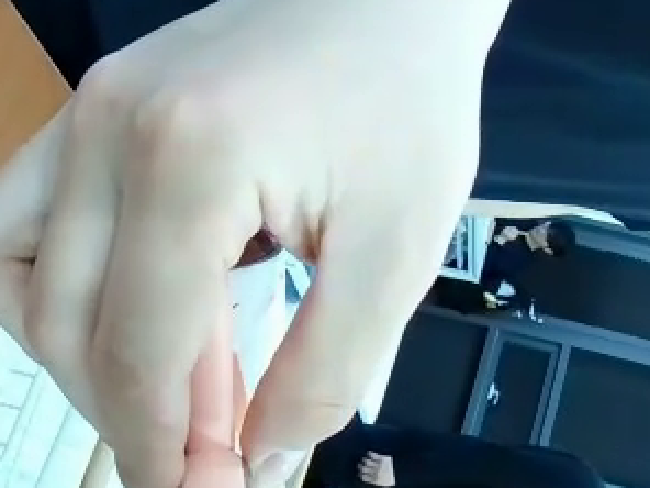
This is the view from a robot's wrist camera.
Input: Can you estimate how far the spot at column 367, row 67 is from the spot at column 211, row 256 in centimetres?
Output: 6.0
Input: Does the spot at column 528, row 267 or the spot at column 211, row 256 sit farther from the camera?
Output: spot at column 528, row 267
Input: Range to the spot at column 629, row 280 in centimetres?
Output: 509.1
Input: Please compare the spot at column 398, row 7 and the spot at column 506, row 317 and say which is nearer to the camera.
Output: spot at column 398, row 7
Input: Estimate the distance from the camera to the spot at column 306, row 152. Give it in centimetres.
Output: 18.1
Input: please estimate depth for the spot at column 367, row 67
Give it in centimetres.
Output: 19.1
